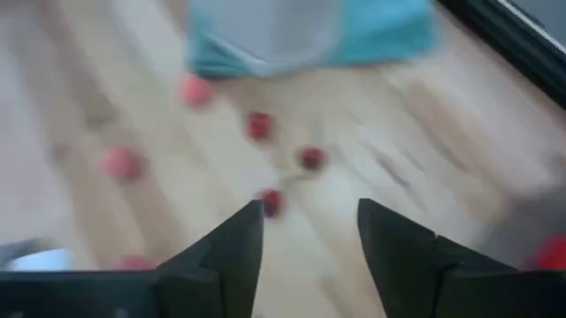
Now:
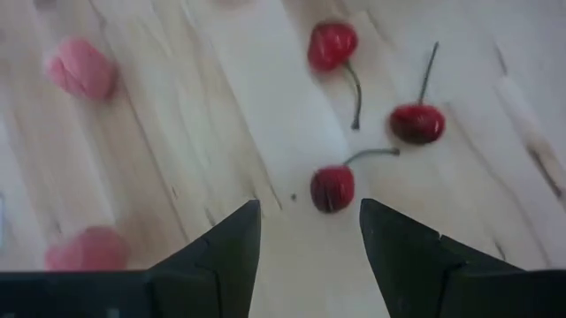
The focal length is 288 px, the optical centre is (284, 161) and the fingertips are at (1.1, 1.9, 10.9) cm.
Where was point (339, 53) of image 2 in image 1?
[261, 129]
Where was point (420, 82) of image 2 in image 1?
[312, 138]
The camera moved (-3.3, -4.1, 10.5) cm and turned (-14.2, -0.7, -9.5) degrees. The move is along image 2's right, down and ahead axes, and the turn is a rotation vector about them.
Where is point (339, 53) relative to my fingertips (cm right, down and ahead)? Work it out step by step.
Same point in image 1: (261, 129)
Lens distortion: small
Without the rotation = (261, 129) rotated by (14.2, 0.7, 9.5) degrees = (275, 50)
Parallax in x = 275 - 339 = -64 px
Pixels from centre = 275 - 284 = -9 px
Depth = (focal length * move right - pixels from centre * move ahead) / parallax = (288 * (-3.3) - (-9) * 10.5) / (-64) = (-950.4 - (-94.5)) / (-64) = -855.9 / (-64) = 13.4 cm
Right of the camera = (x - centre x) * depth / focal length = (339 - 284) * 13.4 / 288 = 2.6 cm
Down from the camera = (y - centre y) * depth / focal length = (53 - 161) * 13.4 / 288 = -5.0 cm
Offset = (right, down, depth) - fingertips = (2.6, -5.0, 13.4) - (1.1, 1.9, 10.9) = (1.5, -6.9, 2.5) cm
Would the fingertips close on that exact spot? no
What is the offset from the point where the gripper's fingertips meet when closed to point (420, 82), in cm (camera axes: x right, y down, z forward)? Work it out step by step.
Same point in image 1: (312, 138)
Lens distortion: small
Without the rotation = (312, 138) rotated by (14.2, 0.7, 9.5) degrees = (327, 69)
Parallax in x = 327 - 420 = -93 px
Pixels from centre = 327 - 284 = 43 px
Depth = (focal length * move right - pixels from centre * move ahead) / parallax = (288 * (-3.3) - 43 * 10.5) / (-93) = (-950.4 - 451.5) / (-93) = -1401.9 / (-93) = 15.1 cm
Right of the camera = (x - centre x) * depth / focal length = (420 - 284) * 15.1 / 288 = 7.1 cm
Down from the camera = (y - centre y) * depth / focal length = (82 - 161) * 15.1 / 288 = -4.1 cm
Offset = (right, down, depth) - fingertips = (7.1, -4.1, 15.1) - (1.1, 1.9, 10.9) = (6.0, -6.0, 4.2) cm
Would the fingertips close on that exact spot? no
